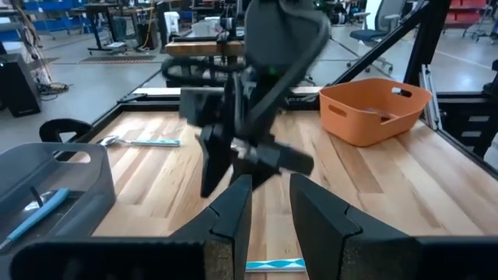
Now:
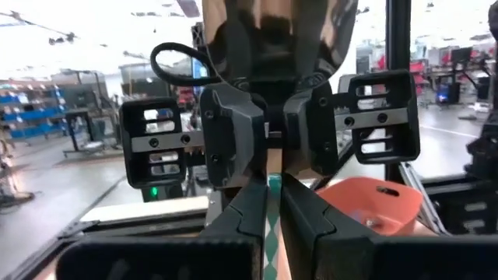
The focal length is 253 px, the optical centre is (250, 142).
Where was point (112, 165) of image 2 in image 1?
[136, 66]
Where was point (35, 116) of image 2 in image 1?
[54, 7]
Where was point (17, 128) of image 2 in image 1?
[38, 20]
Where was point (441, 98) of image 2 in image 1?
[497, 30]
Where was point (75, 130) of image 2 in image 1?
[97, 27]
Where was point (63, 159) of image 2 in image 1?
[88, 57]
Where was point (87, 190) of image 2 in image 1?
[115, 87]
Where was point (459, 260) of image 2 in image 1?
on the gripper
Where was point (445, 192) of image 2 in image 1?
[455, 102]
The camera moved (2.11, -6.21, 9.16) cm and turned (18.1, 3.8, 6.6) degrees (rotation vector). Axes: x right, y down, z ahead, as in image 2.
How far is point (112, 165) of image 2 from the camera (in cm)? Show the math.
Same point in image 1: (136, 66)
Lens distortion: small
Without the rotation = (136, 66) rotated by (-18.1, -3.8, -6.6) degrees = (116, 161)
Disparity in x = 116 − 112 = 4 px, too small to triangulate
Estimated depth ≈ 438.7 cm
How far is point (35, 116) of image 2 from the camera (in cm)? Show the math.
Same point in image 1: (54, 7)
Lens distortion: small
Without the rotation = (54, 7) rotated by (-18.1, -3.8, -6.6) degrees = (37, 115)
Disparity in x = 37 − 35 = 2 px, too small to triangulate
Estimated depth ≈ 509.6 cm
